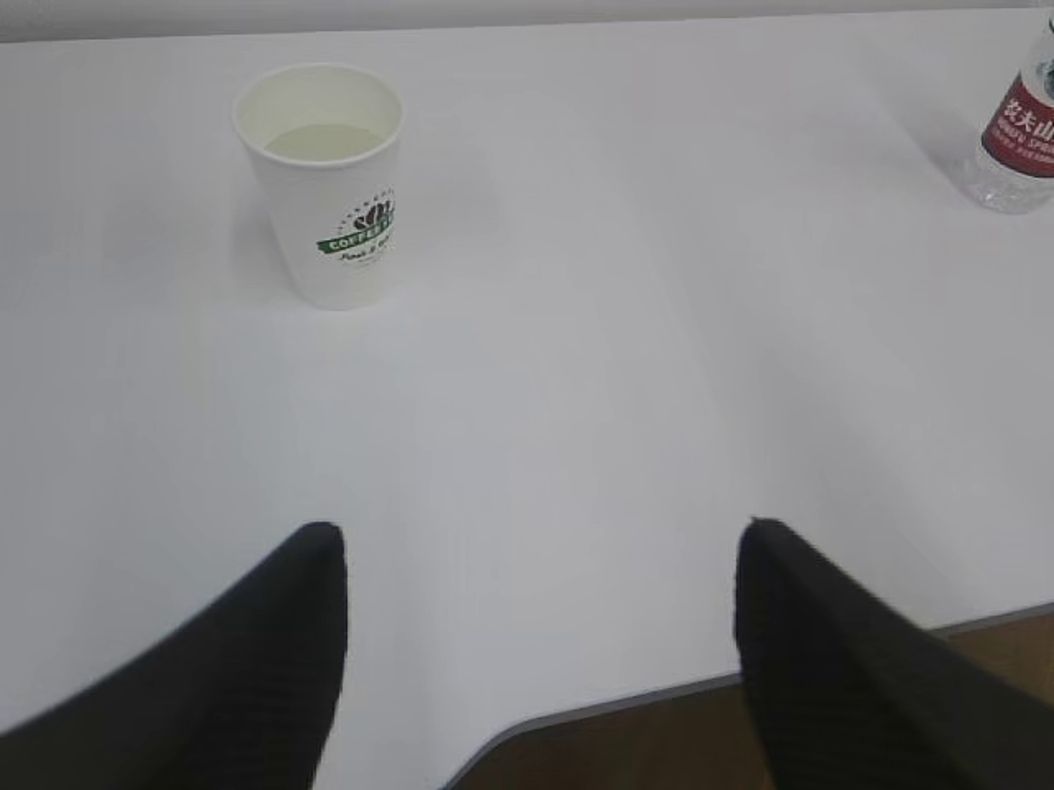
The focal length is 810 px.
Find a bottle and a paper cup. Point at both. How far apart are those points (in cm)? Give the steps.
Bottle: at (1008, 173), depth ≈ 57.9 cm
Paper cup: at (331, 206), depth ≈ 41.2 cm
Difference in the image plane ≈ 44.4 cm
Depth difference = 57.9 − 41.2 = 16.7 cm
Distance = √(difference in the image plane² + depth difference²) = √(44.4² + 16.7²) = 47.4 cm
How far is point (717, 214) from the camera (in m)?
0.57
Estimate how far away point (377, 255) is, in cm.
46.2
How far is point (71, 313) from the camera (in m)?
0.47
